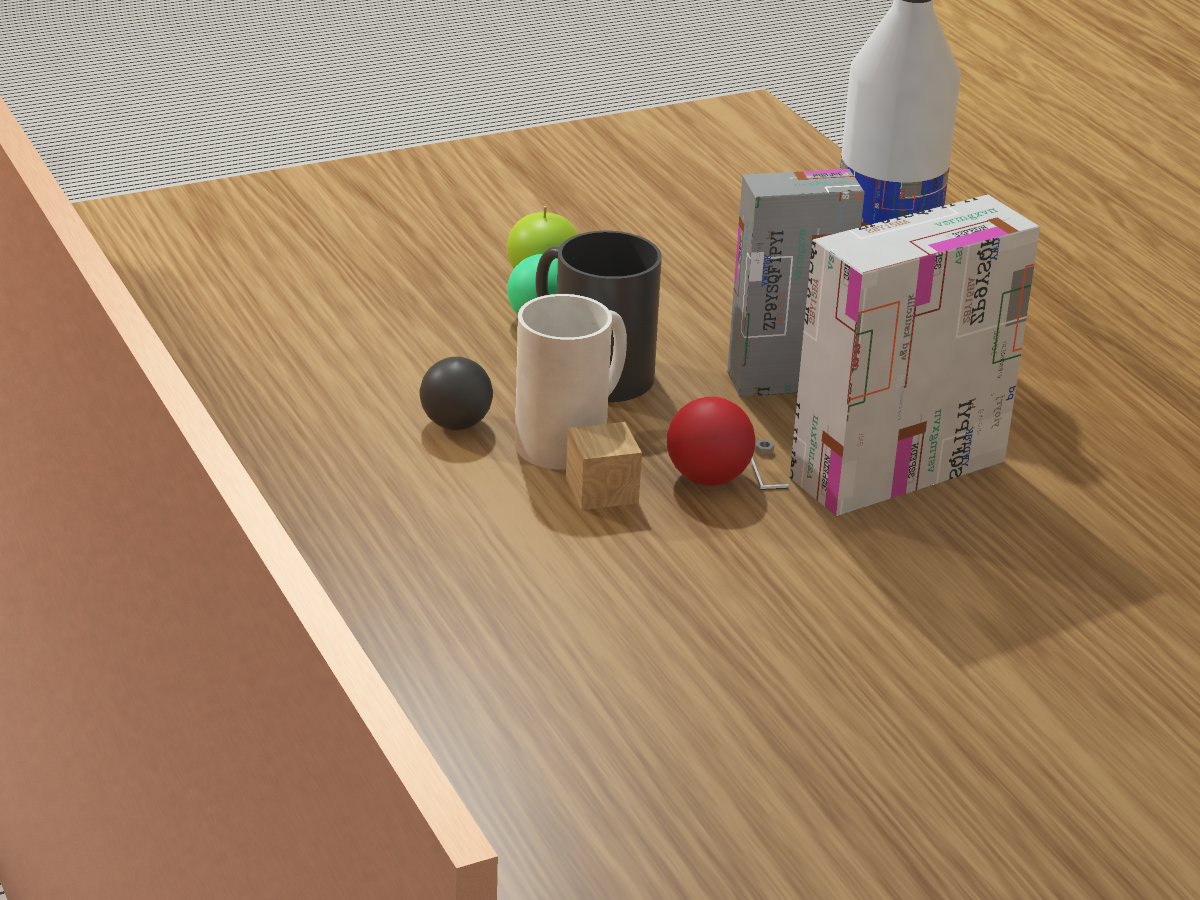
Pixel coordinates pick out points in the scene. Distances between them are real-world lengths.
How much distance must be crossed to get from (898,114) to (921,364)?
242mm

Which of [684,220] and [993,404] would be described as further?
[684,220]

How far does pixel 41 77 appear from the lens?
4151 millimetres

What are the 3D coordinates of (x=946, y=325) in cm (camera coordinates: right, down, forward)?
(25.3, -9.1, 177.5)

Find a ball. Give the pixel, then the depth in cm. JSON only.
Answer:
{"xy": [456, 393], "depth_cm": 185.8}

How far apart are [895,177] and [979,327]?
0.200m

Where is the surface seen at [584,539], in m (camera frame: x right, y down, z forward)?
(-0.011, 0.065, 1.773)

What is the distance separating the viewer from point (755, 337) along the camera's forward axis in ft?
6.322

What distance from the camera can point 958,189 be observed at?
98.98 inches

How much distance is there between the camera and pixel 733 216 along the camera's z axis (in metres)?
2.229

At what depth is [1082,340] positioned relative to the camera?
2057 mm

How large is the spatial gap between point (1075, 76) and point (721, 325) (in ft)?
1.595

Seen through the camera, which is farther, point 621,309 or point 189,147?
point 189,147

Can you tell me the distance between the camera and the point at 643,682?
1632 mm

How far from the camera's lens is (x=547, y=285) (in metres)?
1.984

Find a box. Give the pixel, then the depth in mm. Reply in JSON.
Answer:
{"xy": [781, 270], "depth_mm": 1899}

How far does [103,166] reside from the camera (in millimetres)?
3868

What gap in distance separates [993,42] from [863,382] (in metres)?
0.762

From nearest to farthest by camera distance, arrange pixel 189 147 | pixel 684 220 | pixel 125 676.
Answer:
pixel 125 676, pixel 684 220, pixel 189 147
